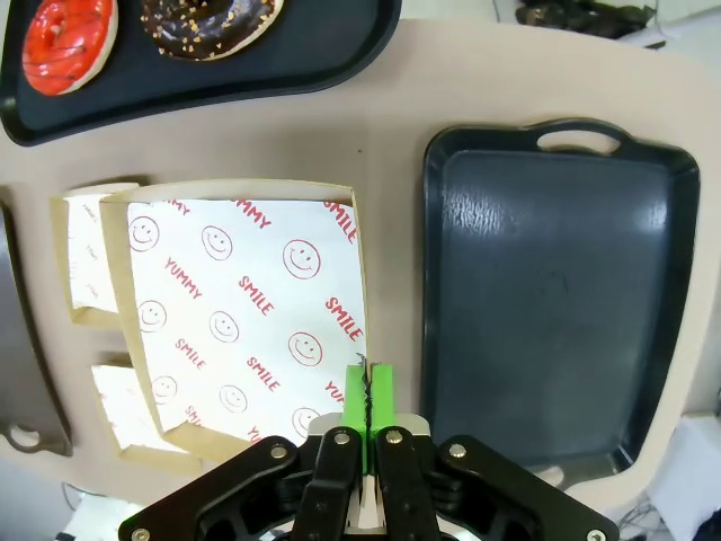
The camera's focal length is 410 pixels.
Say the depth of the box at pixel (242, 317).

Estimated at 17.5 cm.

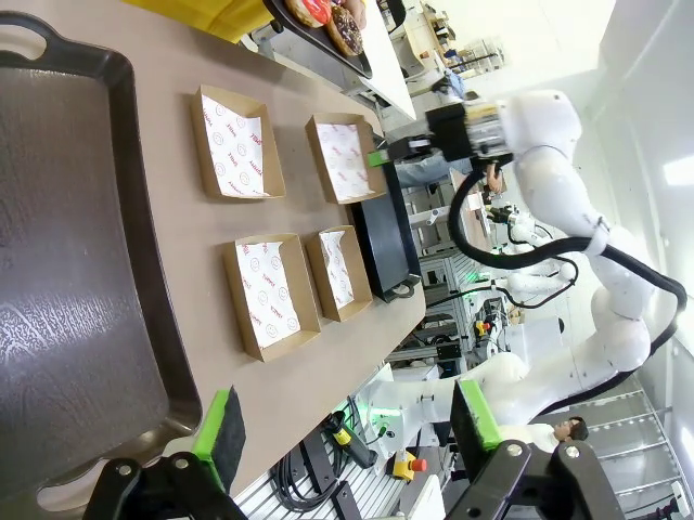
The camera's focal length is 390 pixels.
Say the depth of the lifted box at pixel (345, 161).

Estimated at 62.1 cm.

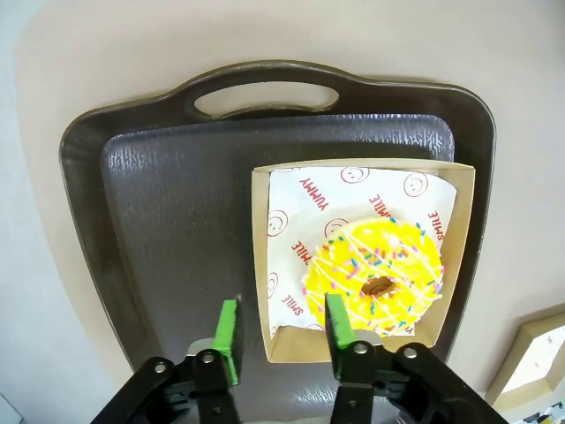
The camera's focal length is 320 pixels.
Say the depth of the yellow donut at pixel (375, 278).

Estimated at 19.2 cm.

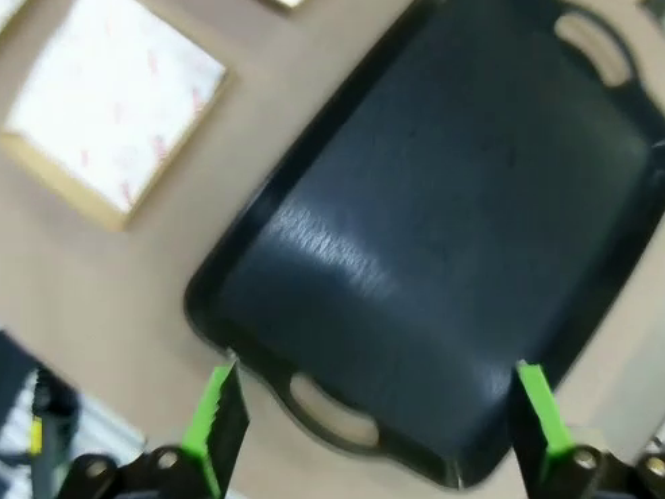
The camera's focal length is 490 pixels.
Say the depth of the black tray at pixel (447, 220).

Estimated at 36.9 cm.

